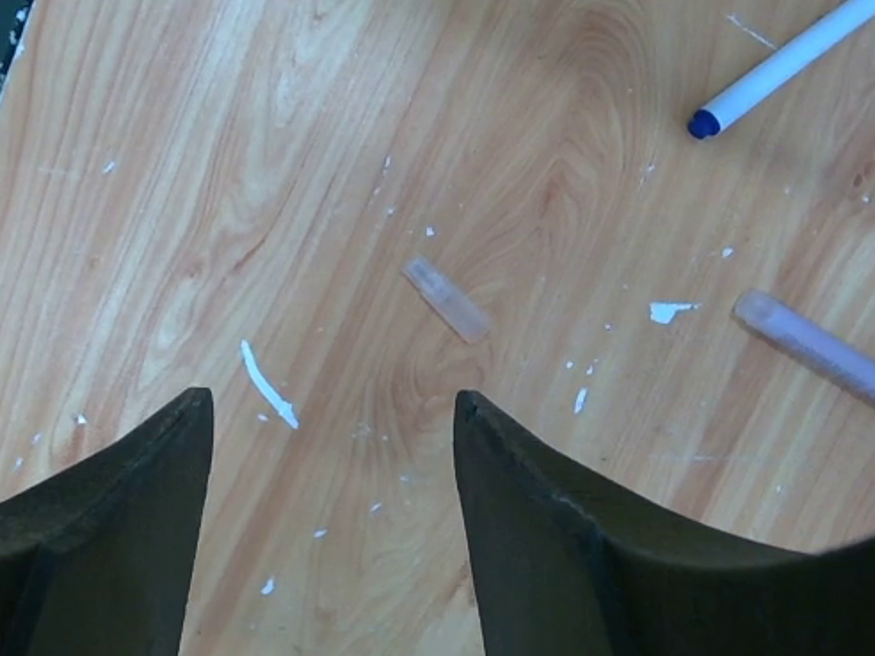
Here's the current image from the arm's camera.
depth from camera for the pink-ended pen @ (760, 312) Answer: 22.8 cm
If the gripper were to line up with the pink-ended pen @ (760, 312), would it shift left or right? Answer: right
